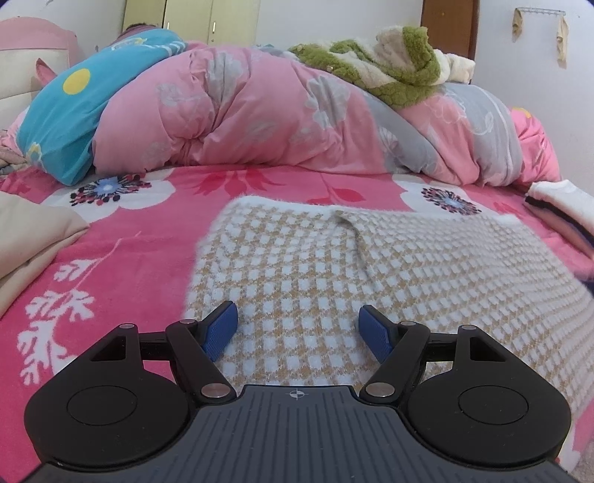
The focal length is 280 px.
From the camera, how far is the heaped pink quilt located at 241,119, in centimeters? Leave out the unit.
39.8

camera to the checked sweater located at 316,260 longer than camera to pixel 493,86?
No.

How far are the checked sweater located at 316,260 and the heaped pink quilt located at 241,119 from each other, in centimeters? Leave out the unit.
31.0

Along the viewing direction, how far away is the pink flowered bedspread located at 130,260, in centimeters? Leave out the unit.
21.9

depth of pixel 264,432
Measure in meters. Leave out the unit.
0.046

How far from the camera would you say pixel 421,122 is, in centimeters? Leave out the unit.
48.1

